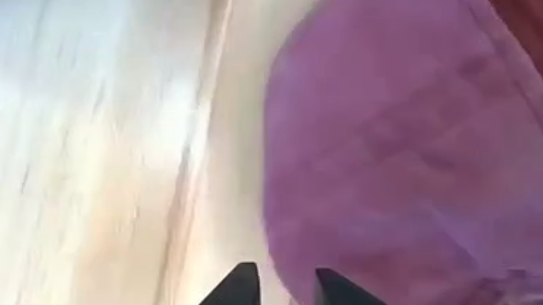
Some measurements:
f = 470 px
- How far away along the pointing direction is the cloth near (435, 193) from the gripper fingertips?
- Close to 8.7 cm.
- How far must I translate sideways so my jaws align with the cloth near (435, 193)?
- Probably 6.6 cm right.
